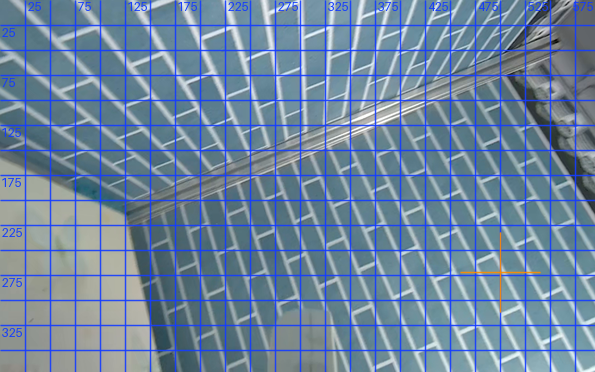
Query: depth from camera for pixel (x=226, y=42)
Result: around 436 mm
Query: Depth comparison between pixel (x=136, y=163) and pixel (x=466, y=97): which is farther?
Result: pixel (x=466, y=97)
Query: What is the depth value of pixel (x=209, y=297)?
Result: around 711 mm
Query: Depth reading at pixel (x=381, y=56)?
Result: around 604 mm
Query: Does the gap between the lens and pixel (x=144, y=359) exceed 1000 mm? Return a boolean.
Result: false
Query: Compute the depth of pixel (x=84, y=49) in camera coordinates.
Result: around 370 mm
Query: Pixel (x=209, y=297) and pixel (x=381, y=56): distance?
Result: around 510 mm
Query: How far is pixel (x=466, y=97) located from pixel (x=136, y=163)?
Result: around 665 mm
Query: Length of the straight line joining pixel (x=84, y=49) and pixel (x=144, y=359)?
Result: around 435 mm
